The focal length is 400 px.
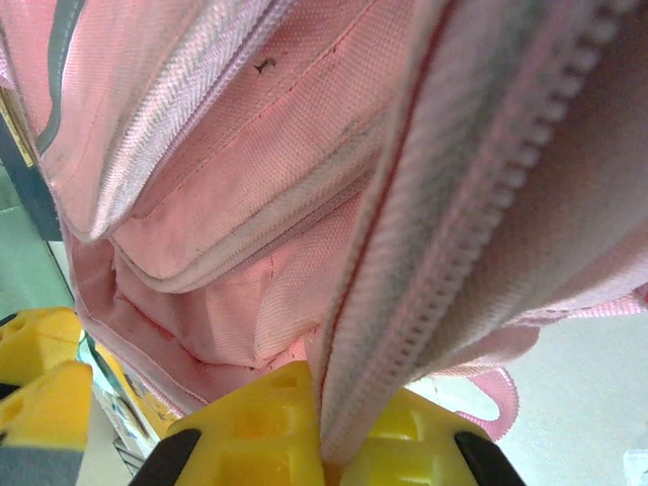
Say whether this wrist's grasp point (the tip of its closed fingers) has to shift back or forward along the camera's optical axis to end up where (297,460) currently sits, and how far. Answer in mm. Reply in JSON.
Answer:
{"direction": "back", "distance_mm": 37}

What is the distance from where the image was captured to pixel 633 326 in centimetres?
13.7

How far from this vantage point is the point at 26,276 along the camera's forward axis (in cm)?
46.9

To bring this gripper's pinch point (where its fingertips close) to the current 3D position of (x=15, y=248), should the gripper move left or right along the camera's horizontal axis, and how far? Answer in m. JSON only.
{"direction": "left", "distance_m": 0.357}

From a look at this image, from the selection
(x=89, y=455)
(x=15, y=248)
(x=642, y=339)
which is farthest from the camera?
(x=89, y=455)

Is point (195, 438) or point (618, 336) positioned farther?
point (618, 336)

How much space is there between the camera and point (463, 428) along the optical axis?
64mm

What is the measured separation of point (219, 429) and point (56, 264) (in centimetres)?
53.1

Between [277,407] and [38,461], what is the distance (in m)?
0.169

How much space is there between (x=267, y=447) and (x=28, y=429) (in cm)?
16.8

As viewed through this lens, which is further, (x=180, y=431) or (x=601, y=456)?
(x=601, y=456)

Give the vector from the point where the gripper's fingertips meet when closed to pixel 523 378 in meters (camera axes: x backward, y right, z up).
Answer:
(-0.076, 0.086, -0.025)

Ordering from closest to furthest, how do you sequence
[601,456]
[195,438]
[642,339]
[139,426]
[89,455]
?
1. [195,438]
2. [642,339]
3. [601,456]
4. [139,426]
5. [89,455]

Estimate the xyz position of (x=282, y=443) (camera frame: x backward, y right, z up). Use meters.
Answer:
(-0.061, -0.006, -0.031)

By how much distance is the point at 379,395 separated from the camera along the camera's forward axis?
76 millimetres

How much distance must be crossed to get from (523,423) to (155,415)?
1.376 feet

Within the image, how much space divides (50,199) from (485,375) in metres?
0.407

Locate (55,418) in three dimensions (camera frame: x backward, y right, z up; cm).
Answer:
(-17.8, -12.1, -7.9)

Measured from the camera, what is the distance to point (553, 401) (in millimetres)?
167

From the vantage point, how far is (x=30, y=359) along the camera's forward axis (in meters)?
0.224

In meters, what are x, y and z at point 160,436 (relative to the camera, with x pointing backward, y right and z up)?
(-0.485, -0.199, -0.239)

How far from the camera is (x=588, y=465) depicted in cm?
16.9

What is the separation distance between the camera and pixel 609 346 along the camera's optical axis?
14.4cm

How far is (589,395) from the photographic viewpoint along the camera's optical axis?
156 mm

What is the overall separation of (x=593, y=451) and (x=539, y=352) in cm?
4.9

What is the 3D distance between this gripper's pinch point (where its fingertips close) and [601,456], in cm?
14.5

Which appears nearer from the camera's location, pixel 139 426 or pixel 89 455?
pixel 139 426
